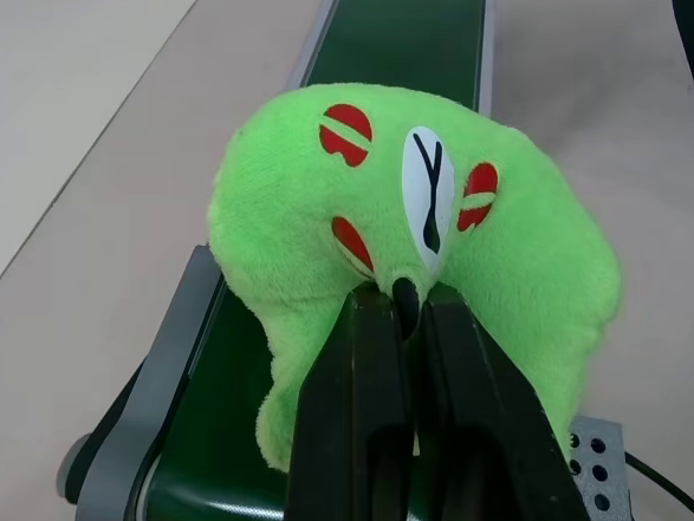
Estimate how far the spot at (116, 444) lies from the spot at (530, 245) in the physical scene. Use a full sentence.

Measured in 3D, the distance from the spot at (530, 245) to the spot at (116, 444) is 0.117 m.

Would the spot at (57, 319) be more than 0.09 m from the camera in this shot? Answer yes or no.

Yes.

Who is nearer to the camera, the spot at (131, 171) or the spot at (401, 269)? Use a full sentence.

Between the spot at (401, 269) and the spot at (131, 171), the nearer to the camera turns out to be the spot at (401, 269).

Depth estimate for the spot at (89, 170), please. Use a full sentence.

The spot at (89, 170) sits 0.269 m from the camera.

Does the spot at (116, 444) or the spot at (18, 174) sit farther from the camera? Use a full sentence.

Of the spot at (116, 444) and the spot at (18, 174), the more remote from the camera is the spot at (18, 174).

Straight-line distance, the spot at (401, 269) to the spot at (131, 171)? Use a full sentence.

The distance of the spot at (401, 269) from the spot at (131, 171) is about 0.228 m.

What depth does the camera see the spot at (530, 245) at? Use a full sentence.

From the viewpoint of this photo, the spot at (530, 245) is 0.104 m away.

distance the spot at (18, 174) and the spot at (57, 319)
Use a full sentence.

The straight-line distance between the spot at (18, 174) and the spot at (57, 319) is 0.102 m.

